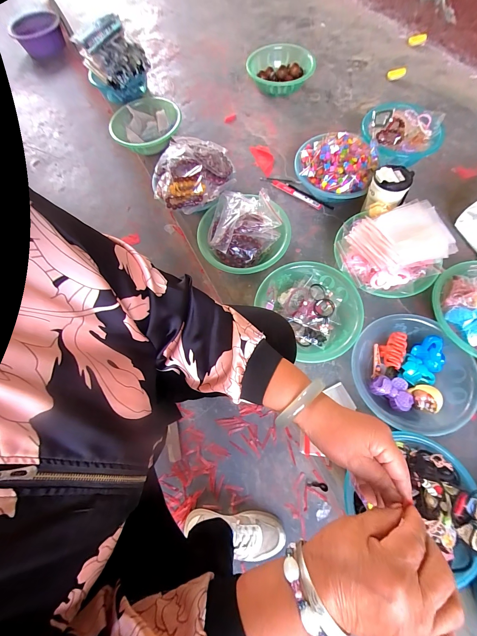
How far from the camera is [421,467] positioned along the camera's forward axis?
46.5cm

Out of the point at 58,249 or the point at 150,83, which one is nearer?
the point at 58,249

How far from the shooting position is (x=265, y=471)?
717 millimetres

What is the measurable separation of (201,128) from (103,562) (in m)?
1.181

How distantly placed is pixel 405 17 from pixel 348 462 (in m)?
1.643

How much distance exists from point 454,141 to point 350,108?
0.360 meters

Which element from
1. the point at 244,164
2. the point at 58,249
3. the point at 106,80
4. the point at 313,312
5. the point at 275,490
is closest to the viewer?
the point at 58,249

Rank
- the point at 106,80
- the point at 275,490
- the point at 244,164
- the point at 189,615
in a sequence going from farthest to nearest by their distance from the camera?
the point at 106,80
the point at 244,164
the point at 275,490
the point at 189,615

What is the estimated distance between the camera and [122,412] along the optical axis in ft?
0.847

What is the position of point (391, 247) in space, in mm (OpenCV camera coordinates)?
(311, -143, 539)

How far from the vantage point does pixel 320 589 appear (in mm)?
205

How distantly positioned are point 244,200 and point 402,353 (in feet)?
1.737

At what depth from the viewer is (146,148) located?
895 millimetres

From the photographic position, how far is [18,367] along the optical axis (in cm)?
18.4

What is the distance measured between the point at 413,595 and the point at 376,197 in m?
0.714

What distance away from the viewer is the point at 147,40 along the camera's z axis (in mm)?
1344

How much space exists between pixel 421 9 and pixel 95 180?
1450mm

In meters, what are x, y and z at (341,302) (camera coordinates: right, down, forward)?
(0.250, -0.038, 0.640)

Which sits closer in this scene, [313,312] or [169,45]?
[313,312]

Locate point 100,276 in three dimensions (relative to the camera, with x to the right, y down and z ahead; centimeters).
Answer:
(-11.6, -3.5, 22.2)

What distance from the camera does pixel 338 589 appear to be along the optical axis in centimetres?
20.0

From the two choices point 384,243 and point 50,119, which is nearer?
point 384,243

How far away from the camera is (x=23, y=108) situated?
1447 mm
